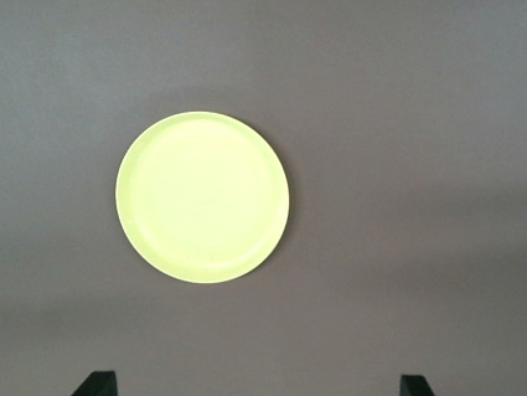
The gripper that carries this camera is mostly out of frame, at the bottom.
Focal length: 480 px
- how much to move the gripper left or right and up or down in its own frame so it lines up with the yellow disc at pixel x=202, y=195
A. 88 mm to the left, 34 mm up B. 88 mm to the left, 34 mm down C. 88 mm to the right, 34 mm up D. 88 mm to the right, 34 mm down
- A.
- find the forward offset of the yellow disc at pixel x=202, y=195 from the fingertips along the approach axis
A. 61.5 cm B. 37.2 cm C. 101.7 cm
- B.
